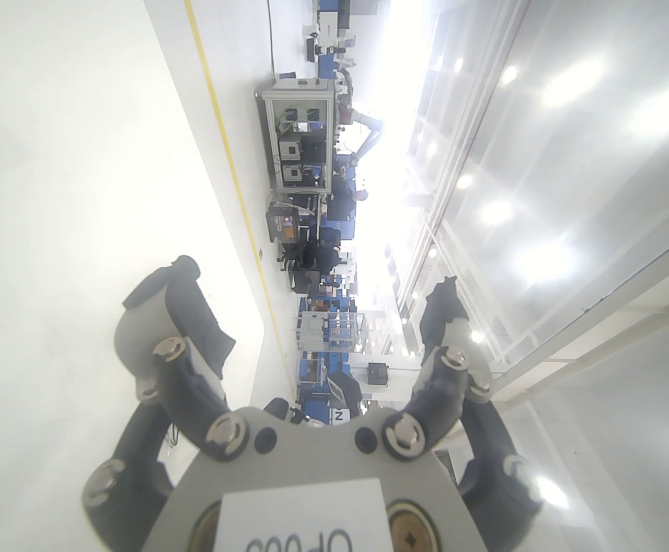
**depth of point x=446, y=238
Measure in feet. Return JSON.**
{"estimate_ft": 18.9}

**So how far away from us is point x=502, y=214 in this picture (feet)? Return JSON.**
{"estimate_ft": 13.7}

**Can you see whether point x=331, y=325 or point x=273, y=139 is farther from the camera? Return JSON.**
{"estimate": "point x=331, y=325"}

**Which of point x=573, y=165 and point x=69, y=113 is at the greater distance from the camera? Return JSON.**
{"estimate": "point x=573, y=165"}

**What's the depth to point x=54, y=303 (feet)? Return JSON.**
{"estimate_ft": 0.7}

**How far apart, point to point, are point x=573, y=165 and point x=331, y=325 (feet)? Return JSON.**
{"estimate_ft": 16.7}

